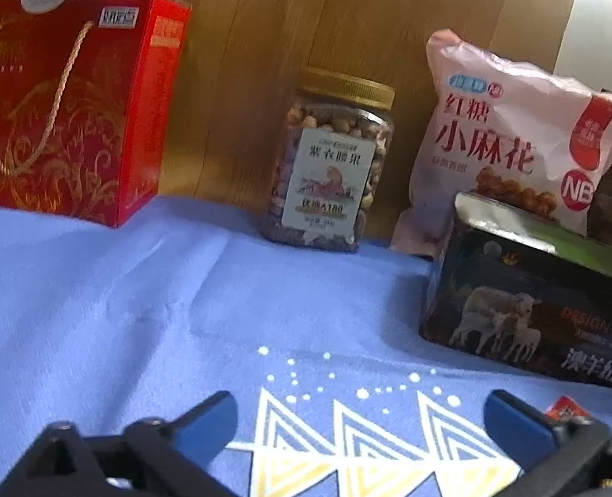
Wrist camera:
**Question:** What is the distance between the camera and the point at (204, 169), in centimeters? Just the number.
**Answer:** 43.8

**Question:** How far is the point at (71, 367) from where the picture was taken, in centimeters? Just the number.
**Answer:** 17.0

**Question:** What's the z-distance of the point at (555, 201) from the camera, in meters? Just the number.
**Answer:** 0.352

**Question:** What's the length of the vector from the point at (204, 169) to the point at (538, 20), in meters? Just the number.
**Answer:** 0.405

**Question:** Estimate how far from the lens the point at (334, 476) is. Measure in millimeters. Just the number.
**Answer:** 152

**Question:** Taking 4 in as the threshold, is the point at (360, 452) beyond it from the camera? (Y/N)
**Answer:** Y

